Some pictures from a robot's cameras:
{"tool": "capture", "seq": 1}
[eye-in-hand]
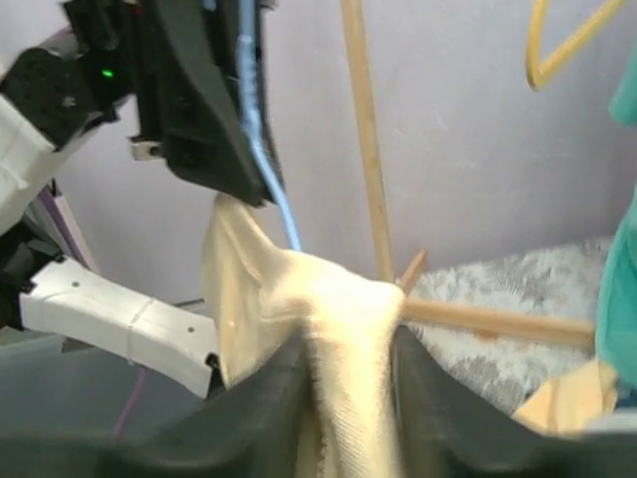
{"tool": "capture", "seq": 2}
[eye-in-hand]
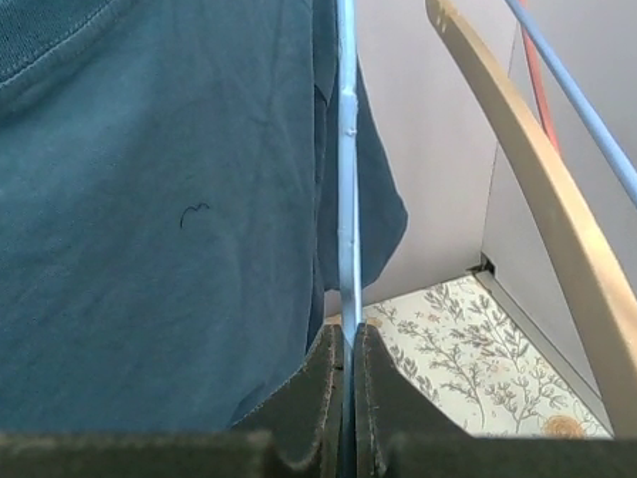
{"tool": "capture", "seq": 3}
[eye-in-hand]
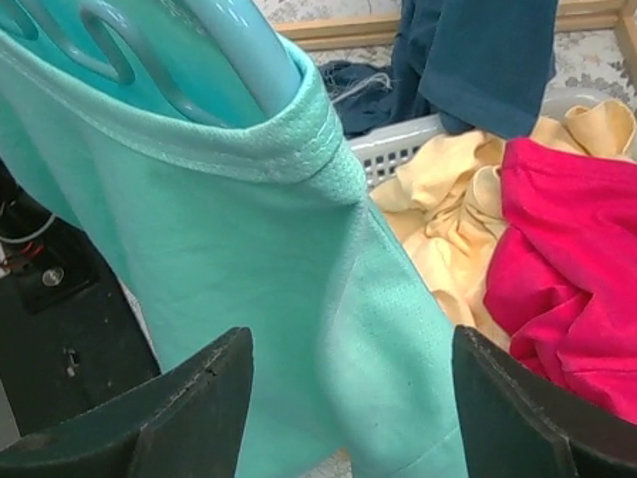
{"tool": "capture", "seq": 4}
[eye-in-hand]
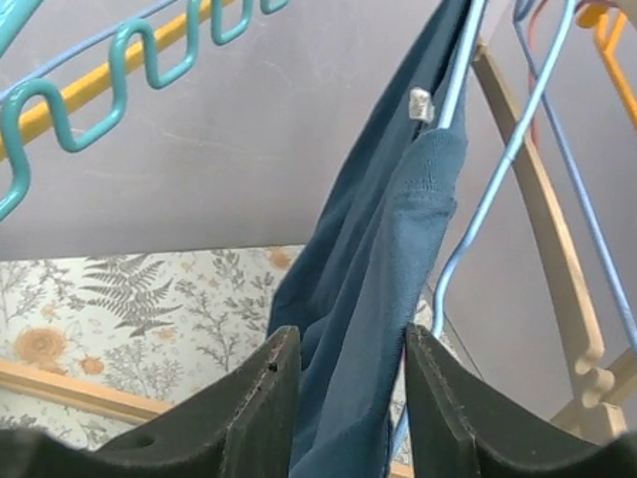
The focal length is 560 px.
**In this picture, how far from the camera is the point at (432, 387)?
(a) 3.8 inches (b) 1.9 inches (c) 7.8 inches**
a

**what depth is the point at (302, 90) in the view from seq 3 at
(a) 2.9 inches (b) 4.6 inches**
b

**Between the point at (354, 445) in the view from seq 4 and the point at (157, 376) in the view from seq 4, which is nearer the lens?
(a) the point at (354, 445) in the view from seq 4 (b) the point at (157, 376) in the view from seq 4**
a

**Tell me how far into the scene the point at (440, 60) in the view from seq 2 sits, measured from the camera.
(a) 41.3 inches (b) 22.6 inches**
b

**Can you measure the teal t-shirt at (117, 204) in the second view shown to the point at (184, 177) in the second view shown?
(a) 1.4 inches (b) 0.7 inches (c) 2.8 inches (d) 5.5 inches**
a

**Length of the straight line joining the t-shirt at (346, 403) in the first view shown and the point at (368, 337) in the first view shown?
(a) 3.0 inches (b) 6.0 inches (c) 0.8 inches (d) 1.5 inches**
c

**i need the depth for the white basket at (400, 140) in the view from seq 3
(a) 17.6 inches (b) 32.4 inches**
a

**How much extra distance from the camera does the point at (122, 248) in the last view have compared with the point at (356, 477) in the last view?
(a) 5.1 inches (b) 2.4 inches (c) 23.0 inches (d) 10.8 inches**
c

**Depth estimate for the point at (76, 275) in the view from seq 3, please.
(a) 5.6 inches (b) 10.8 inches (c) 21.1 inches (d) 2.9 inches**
c

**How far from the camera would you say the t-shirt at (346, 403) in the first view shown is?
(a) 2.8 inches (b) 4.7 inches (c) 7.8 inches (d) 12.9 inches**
b

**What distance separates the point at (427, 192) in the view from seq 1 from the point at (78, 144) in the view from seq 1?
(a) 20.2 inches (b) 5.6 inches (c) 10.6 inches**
a

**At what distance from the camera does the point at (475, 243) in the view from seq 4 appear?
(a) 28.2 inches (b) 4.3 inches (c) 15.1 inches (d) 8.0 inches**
a

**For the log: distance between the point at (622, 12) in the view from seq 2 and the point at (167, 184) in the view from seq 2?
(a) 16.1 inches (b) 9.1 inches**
a

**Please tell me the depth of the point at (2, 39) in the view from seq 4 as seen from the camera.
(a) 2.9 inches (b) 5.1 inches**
b

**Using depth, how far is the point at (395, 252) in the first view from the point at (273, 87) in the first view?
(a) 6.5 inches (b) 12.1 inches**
b

